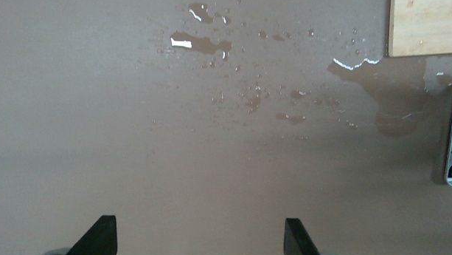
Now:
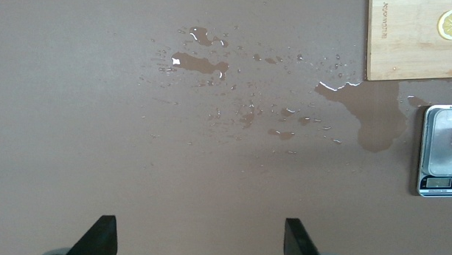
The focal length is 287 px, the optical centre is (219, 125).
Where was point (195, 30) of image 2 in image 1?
[194, 7]
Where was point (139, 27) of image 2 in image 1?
[134, 6]
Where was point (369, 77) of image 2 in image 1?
[391, 53]
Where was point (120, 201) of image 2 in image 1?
[123, 190]
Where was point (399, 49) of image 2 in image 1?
[427, 20]
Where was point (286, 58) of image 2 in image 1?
[296, 34]
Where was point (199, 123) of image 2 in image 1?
[202, 108]
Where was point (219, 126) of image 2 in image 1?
[223, 111]
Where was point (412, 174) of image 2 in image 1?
[439, 161]
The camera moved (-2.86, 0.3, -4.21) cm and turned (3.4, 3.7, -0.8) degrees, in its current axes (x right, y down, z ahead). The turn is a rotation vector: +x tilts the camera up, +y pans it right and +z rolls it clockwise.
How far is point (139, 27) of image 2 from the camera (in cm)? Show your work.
Same point in image 1: (134, 6)
Lens distortion: small
Without the rotation = (134, 6) rotated by (-3.4, -3.7, 0.8) degrees = (117, 22)
Parallax in x = 117 - 139 = -22 px
Pixels from centre = 117 - 219 = -102 px
Depth = (focal length * move right - pixels from centre * move ahead) / parallax = (287 * (-2.86) - (-102) * (-4.21)) / (-22) = (-820.82 - 429.42) / (-22) = -1250.24 / (-22) = 56.8 cm
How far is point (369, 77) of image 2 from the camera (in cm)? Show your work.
Same point in image 1: (391, 53)
Lens distortion: small
Without the rotation = (391, 53) rotated by (-3.4, -3.7, 0.8) degrees = (366, 75)
Parallax in x = 366 - 369 = -3 px, too small to triangulate
Depth ~ 59.2 cm
